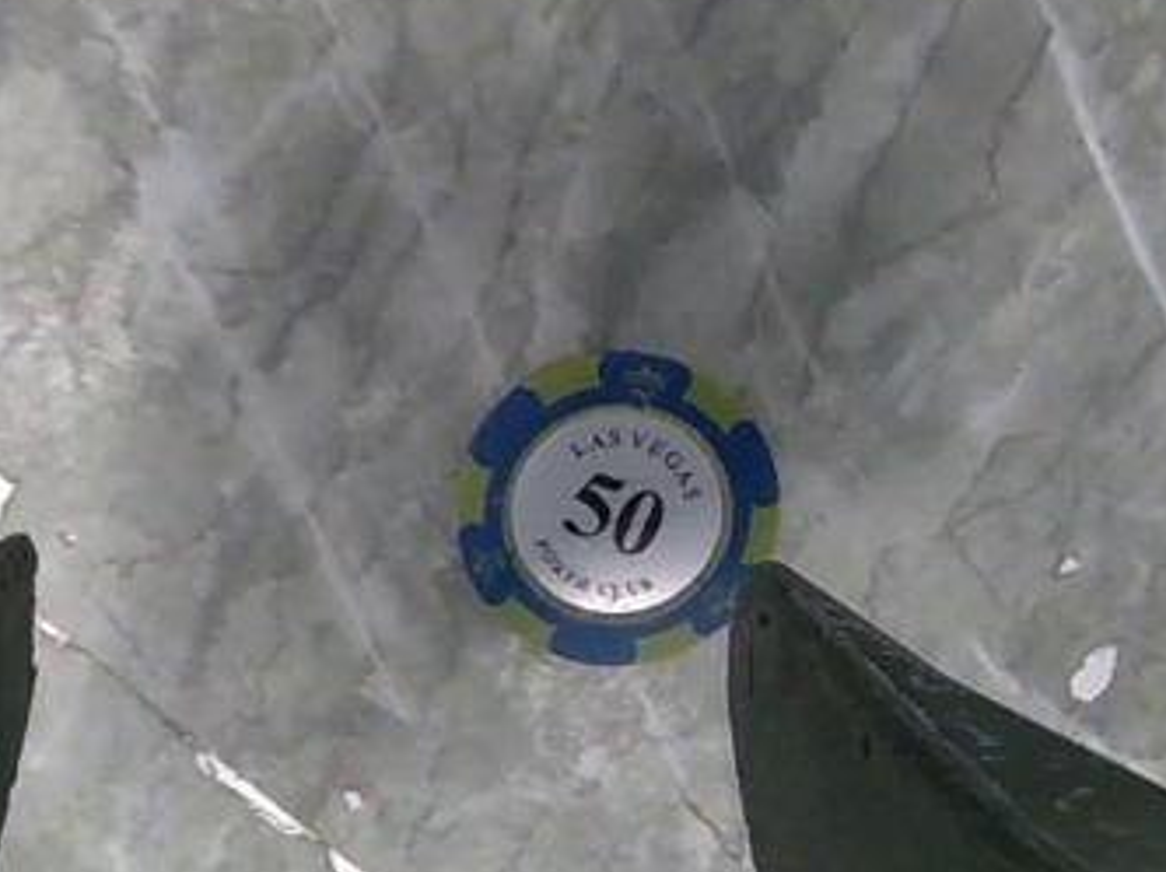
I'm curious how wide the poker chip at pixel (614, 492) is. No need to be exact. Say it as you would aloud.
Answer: Four centimetres.
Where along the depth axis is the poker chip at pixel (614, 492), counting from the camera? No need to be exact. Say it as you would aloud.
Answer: Nineteen centimetres.
